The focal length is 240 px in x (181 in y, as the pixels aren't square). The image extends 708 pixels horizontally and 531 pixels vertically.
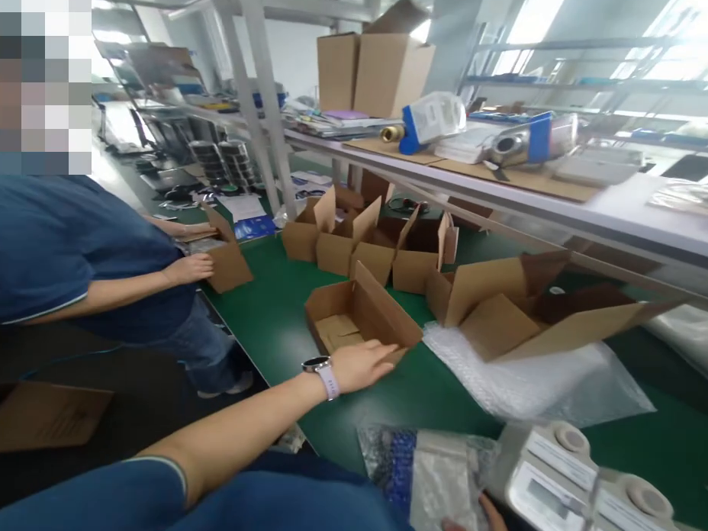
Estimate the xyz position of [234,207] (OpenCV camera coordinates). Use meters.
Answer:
(-0.586, -0.379, 1.133)

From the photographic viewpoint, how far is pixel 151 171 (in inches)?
55.01

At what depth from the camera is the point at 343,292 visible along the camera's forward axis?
571mm

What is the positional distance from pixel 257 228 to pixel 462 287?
877 millimetres

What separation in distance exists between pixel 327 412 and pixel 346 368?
0.299 meters

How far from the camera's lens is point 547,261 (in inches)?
19.36

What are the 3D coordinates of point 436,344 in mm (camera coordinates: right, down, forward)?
(201, 259, 595)

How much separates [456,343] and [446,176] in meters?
0.498

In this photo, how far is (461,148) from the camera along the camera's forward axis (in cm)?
45.1

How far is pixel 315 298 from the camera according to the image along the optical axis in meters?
0.537

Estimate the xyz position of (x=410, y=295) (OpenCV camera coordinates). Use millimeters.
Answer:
(177, 124, 761)

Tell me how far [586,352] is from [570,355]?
45 millimetres

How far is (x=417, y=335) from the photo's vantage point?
380 millimetres

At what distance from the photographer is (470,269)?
477 mm

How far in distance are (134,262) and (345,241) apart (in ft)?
1.669

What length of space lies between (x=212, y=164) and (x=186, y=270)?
99.8 cm

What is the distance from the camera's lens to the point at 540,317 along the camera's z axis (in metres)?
0.831

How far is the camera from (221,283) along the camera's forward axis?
0.666m
